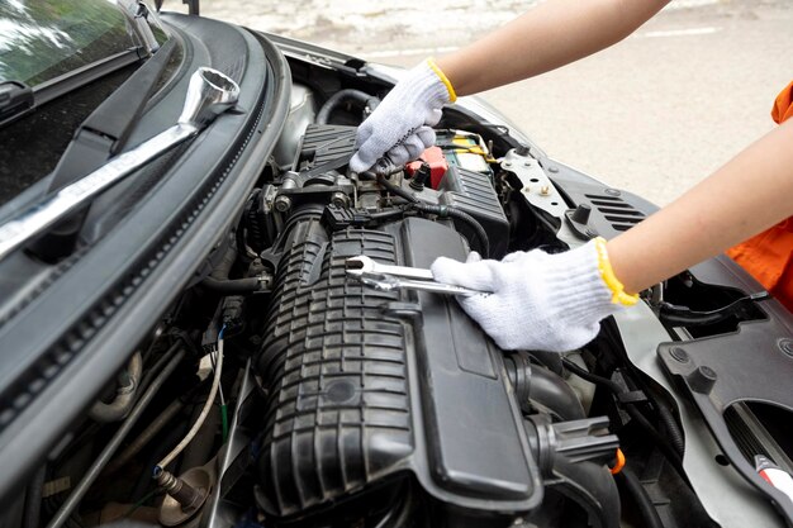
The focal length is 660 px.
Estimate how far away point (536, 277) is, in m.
0.677
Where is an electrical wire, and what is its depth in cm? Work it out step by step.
Location: (200, 415)
Edge pixels: (155, 477), (224, 326)
Apparent span = sqrt((224 - 155)^2 + (477 - 326)^2) = 166 px
Physical span ≈ 17.9 cm
Depth = focal length * physical span / apparent span = 660 * 17.9 / 166 = 71.2 cm
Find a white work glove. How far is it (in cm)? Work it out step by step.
Location: (539, 295)
Edge pixels: (435, 277), (635, 300)
Apparent span = sqrt((635 - 435)^2 + (300 - 277)^2) = 201 px
Physical span ≈ 20.3 cm
Depth = focal length * physical span / apparent span = 660 * 20.3 / 201 = 66.7 cm
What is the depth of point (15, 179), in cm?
59.1
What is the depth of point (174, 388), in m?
0.868
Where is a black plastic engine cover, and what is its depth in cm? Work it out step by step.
Location: (384, 383)
Edge pixels: (288, 246), (478, 509)
Apparent span = sqrt((478 - 288)^2 + (509 - 246)^2) = 324 px
Physical span ≈ 29.3 cm
Depth = focal length * physical span / apparent span = 660 * 29.3 / 324 = 59.7 cm
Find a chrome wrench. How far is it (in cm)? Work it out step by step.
Location: (400, 277)
Edge pixels: (346, 266), (485, 294)
Apparent span = sqrt((485 - 346)^2 + (294 - 266)^2) = 142 px
Physical span ≈ 14.1 cm
Depth = focal length * physical span / apparent span = 660 * 14.1 / 142 = 65.5 cm
